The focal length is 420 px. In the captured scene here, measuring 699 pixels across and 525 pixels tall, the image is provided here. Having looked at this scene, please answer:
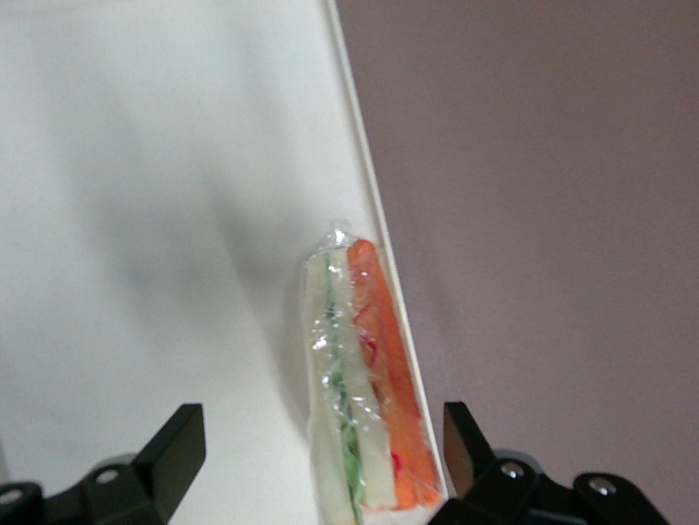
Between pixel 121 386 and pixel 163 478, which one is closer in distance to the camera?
pixel 163 478

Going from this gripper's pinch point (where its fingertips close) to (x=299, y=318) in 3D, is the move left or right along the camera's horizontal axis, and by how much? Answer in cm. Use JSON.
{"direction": "left", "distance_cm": 2.4}

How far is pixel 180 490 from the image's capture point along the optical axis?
121 mm

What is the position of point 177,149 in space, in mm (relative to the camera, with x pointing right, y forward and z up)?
(-105, 249, 68)

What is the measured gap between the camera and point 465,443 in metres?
0.11

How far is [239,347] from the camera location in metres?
0.26

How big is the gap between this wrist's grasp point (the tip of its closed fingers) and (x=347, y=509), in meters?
0.09

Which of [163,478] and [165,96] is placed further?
[165,96]

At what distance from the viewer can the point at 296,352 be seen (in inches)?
10.18

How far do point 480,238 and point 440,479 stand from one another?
156mm

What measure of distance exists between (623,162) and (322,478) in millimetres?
272

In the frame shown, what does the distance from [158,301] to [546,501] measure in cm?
22.6

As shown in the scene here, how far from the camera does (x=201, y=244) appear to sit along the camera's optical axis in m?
0.25

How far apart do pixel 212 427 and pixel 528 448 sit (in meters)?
0.20

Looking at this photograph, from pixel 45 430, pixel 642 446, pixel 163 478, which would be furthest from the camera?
pixel 642 446

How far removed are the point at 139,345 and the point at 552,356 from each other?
10.24 inches

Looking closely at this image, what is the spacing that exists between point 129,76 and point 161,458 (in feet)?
0.74

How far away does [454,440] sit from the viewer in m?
0.12

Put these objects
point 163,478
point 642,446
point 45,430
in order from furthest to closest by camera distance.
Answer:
point 642,446 > point 45,430 > point 163,478

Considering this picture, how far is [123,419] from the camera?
249 millimetres

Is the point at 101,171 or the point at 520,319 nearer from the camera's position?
the point at 101,171

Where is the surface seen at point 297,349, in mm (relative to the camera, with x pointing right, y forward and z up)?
(-35, 258, -53)

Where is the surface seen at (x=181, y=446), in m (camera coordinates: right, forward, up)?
(-0.050, 0.121, -0.053)

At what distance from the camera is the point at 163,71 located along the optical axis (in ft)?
0.81

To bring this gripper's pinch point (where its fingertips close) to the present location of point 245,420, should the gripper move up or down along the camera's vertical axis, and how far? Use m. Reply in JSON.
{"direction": "down", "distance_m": 0.042}

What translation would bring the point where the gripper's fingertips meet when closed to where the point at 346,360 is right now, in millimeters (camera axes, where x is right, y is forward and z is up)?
(6, 69, 2)

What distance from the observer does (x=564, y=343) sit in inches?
10.89
